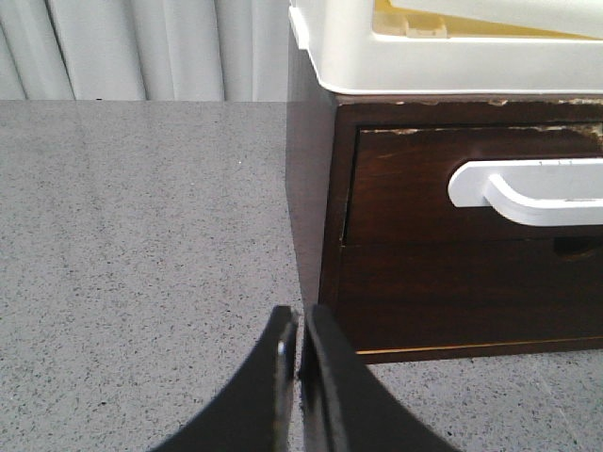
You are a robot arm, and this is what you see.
Q1. depth of the drawer located at 415,184
A1. 26.4 cm

Q2. depth of the spot at 199,71
A2. 71.5 cm

Q3. depth of the white plastic bin located at 425,56
A3. 23.2 cm

Q4. depth of the spot at 245,324
A4. 38.0 cm

Q5. depth of the spot at 558,374
A5. 35.3 cm

Q6. depth of the spot at 226,23
A6. 68.8 cm

Q7. Depth of the spot at 164,338 from the viewer?
A7. 36.6 cm

Q8. distance from camera to the spot at 420,391?
A8. 33.8 cm

